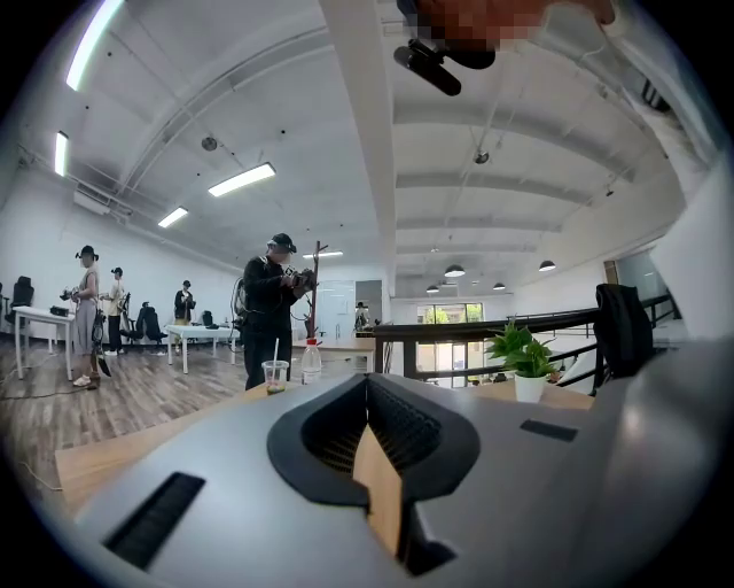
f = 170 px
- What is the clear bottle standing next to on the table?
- The bottle is next to a clear cup with a straw.
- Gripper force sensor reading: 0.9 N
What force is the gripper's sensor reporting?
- The gripper's force sensor reports 0.9 N.
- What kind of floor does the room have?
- Wood-look plank flooring
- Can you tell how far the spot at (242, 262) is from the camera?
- 5.6 m.
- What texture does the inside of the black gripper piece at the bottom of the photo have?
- A ridged, grid-like texture
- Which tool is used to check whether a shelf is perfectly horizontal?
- A spirit level
